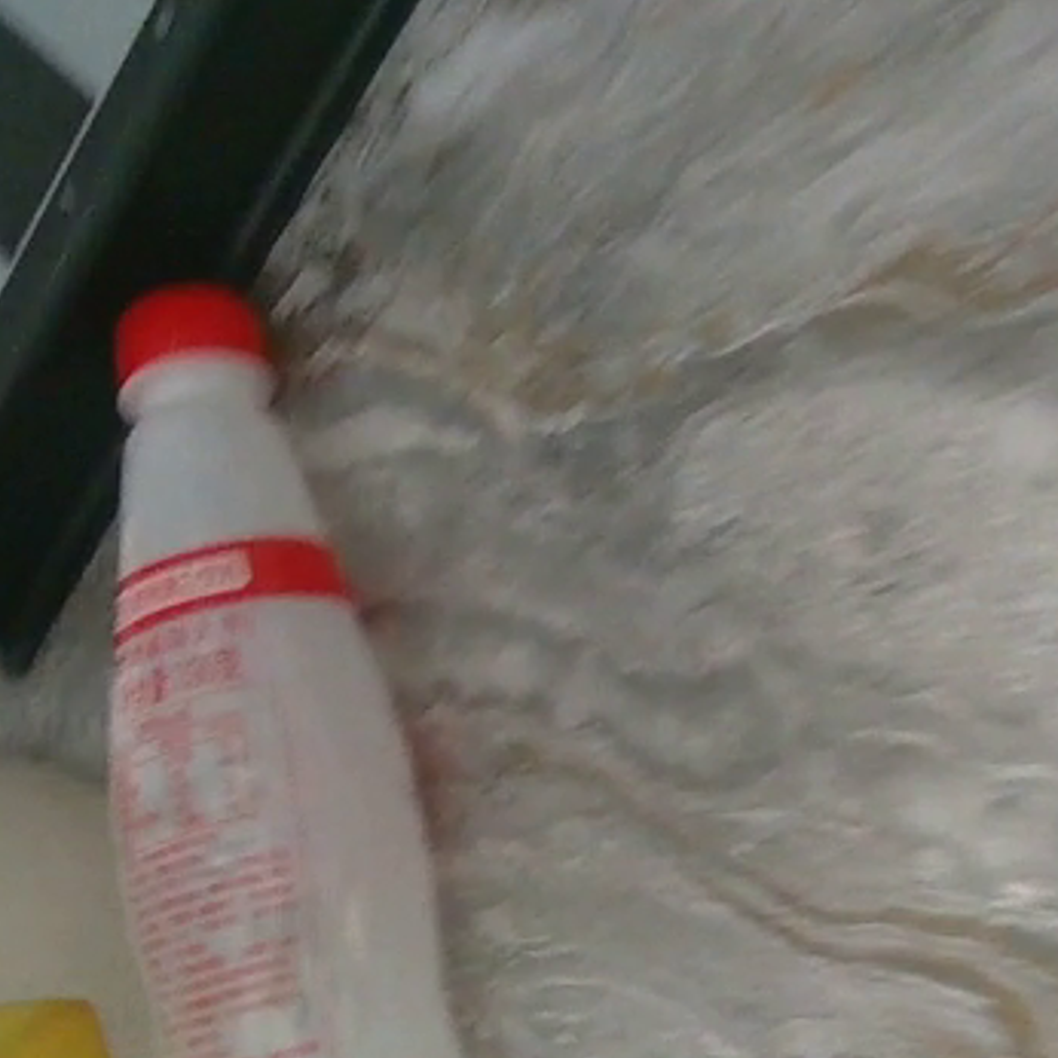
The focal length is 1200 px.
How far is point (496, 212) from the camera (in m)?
0.24
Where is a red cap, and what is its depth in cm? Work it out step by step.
Pixel: (197, 316)
Opposite edges: (118, 340), (261, 322)
Span in pixels = sqrt((261 - 118)^2 + (340 - 322)^2) = 144 px
True span: about 2.9 cm
Depth = focal length * true span / span in pixels = 1200 * 2.9 / 144 = 24.2 cm
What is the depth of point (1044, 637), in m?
0.20
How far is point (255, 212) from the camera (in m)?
0.26
